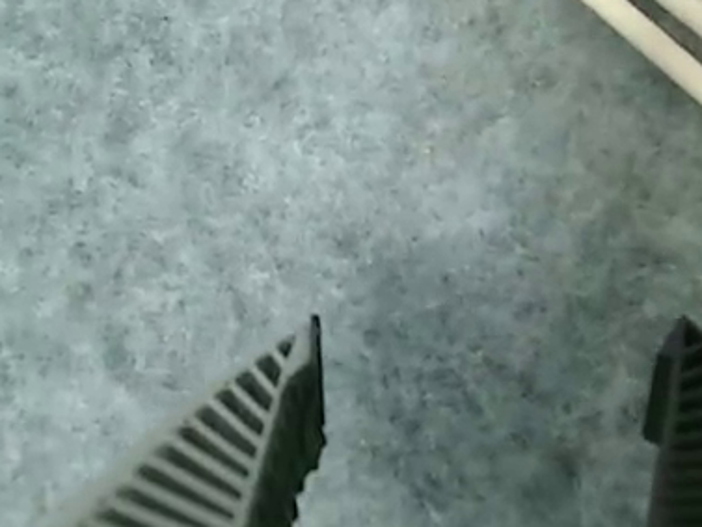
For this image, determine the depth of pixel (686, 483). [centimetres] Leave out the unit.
9.3
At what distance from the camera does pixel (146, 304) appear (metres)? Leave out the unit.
0.160
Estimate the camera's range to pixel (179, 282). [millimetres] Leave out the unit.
161
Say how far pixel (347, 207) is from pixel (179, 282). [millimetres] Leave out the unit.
34
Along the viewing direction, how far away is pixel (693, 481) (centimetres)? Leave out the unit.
9.3
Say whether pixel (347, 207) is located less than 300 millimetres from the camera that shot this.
yes
